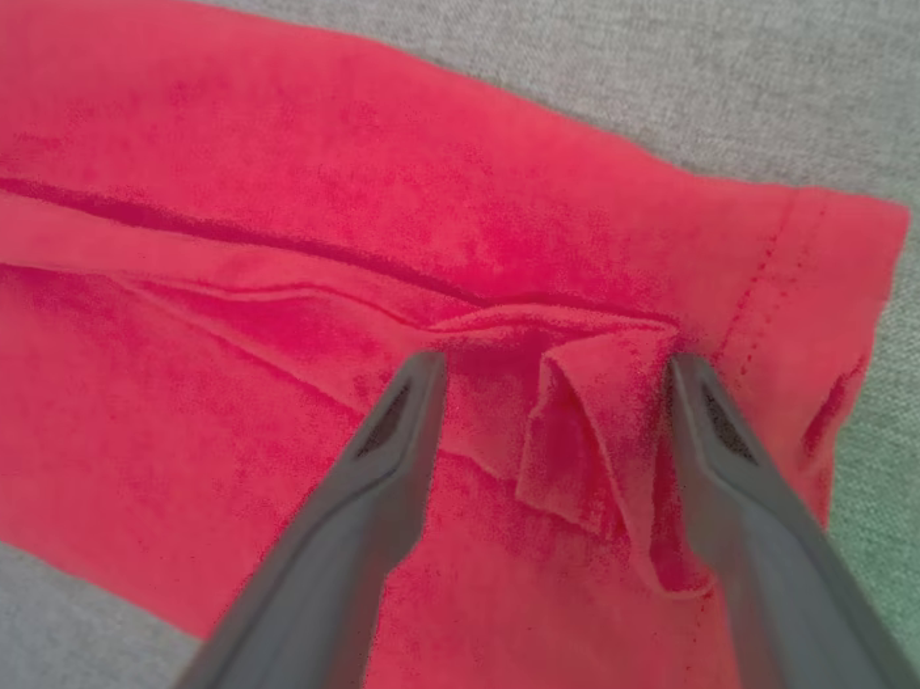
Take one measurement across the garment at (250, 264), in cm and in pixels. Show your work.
Actual size: about 13.5 cm
Endpoints: (144, 606), (323, 32)
Apparent size = sqrt((323 - 144)^2 + (606 - 32)^2) = 601 px
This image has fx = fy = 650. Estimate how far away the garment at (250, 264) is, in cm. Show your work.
Distance = focal length * actual size / apparent size = 650 * 13.5 / 601 = 14.6 cm
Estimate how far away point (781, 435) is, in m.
0.109
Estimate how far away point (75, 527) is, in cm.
14.8
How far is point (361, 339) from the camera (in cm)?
13.2
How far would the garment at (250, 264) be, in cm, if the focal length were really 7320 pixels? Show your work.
Distance = focal length * actual size / apparent size = 7320 * 13.5 / 601 = 164.4 cm
